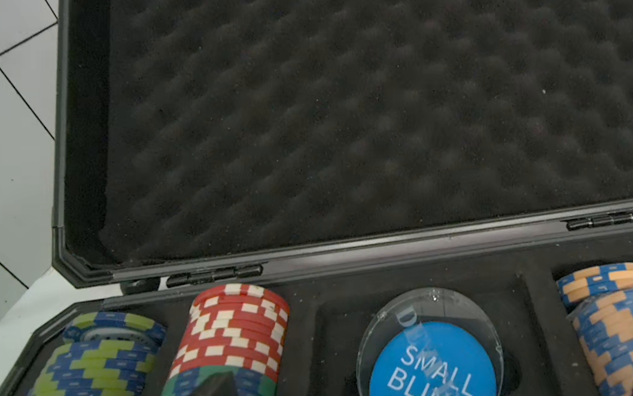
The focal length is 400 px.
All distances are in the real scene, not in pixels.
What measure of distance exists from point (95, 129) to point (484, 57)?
199mm

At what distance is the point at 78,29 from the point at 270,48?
90 mm

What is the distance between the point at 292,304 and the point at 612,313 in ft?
0.422

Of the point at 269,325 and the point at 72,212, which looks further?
the point at 72,212

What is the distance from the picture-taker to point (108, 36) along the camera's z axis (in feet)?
0.769

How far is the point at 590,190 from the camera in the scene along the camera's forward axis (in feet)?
0.566

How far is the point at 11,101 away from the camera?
0.347 m

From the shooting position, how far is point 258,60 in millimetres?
221

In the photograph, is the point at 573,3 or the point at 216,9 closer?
the point at 573,3

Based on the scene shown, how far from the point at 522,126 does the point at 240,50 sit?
0.503 feet

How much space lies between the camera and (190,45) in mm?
228

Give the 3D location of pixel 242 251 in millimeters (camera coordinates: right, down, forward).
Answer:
(-32, 23, 210)

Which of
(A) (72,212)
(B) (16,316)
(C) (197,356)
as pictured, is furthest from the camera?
(B) (16,316)

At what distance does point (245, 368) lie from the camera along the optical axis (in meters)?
0.162

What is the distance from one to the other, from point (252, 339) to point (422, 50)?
151 mm

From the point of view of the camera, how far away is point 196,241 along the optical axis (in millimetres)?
218

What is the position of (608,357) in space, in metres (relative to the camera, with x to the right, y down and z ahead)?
(0.103, 0.054, 0.127)

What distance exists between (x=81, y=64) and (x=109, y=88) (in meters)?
0.015

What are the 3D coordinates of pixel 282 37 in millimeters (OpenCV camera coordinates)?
(-16, -81, 220)

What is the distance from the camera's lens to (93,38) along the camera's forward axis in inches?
9.03

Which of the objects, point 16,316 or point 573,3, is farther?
point 16,316

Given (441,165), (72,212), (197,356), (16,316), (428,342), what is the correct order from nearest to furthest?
(428,342)
(197,356)
(441,165)
(72,212)
(16,316)

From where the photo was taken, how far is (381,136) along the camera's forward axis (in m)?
0.204
